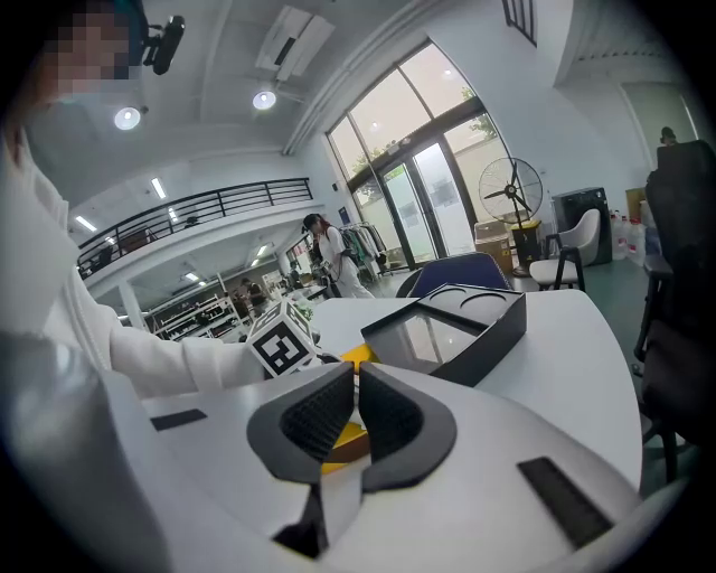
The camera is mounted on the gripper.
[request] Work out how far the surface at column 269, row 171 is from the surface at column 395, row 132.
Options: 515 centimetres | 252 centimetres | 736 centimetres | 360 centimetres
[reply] 360 centimetres
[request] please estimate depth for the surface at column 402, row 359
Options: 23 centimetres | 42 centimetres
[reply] 23 centimetres
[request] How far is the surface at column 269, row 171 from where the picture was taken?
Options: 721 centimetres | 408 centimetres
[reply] 408 centimetres
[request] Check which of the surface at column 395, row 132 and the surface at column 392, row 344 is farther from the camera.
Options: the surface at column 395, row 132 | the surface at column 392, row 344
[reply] the surface at column 395, row 132
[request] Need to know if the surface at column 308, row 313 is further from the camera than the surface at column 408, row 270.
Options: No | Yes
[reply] No
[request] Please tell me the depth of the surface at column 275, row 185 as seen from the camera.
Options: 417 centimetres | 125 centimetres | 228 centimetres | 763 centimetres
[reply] 417 centimetres
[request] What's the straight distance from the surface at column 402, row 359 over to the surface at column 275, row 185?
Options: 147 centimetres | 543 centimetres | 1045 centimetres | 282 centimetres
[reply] 543 centimetres
